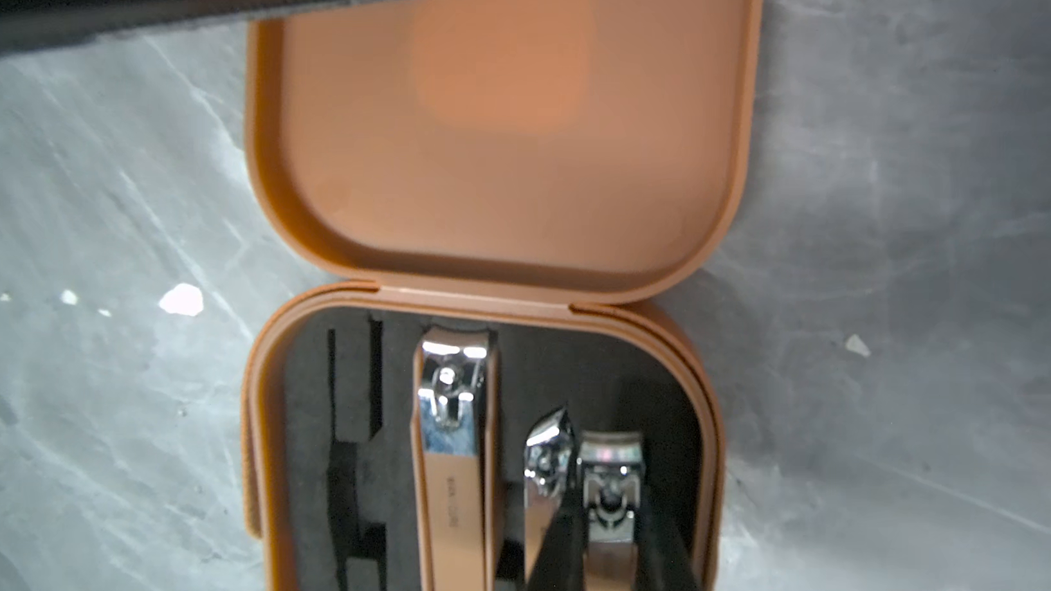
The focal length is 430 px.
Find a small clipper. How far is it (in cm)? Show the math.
Pixel: (456, 357)
Opposite edges: (417, 493), (495, 491)
Size in the image = √((495 - 417)² + (493 - 491)²) = 78 px
Actual size ≈ 1.9 cm
Depth = focal length · actual size / size in the image = 430 · 1.9 / 78 = 10.5 cm
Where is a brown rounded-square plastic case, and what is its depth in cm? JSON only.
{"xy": [499, 139], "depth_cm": 10.1}
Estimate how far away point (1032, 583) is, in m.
0.11
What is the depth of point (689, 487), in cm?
9.7
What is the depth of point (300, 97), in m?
0.10
